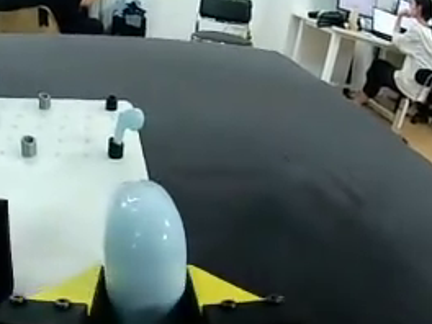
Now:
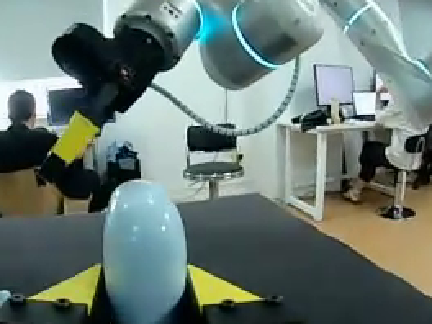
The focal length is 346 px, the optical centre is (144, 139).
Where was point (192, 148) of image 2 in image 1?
[203, 14]
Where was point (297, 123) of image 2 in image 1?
[313, 18]
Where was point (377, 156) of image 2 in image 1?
[385, 76]
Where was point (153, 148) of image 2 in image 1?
[162, 10]
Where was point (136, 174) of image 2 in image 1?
[141, 32]
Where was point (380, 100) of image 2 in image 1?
[400, 25]
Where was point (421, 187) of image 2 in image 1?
[419, 124]
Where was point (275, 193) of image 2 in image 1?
hidden
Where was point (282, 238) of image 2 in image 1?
[306, 90]
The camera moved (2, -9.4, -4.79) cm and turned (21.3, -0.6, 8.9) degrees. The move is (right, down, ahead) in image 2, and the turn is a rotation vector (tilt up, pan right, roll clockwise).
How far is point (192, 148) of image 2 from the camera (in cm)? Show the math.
In image 1: (203, 14)
Lens distortion: too large to triangulate
Depth by eye ≈ 215.1 cm
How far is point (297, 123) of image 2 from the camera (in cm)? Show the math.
In image 1: (313, 18)
Lens distortion: too large to triangulate
Depth by eye ≈ 247.6 cm
